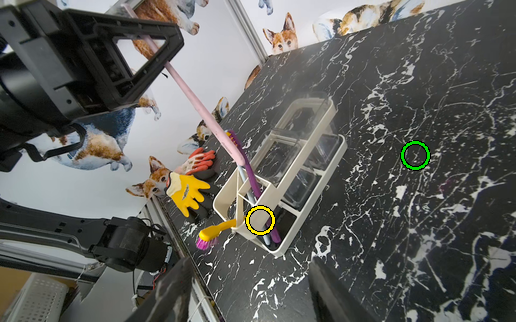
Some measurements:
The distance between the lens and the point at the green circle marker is 25.5 centimetres.
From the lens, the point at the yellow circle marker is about 23.3 centimetres away.
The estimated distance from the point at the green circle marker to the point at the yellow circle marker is 23.5 centimetres.
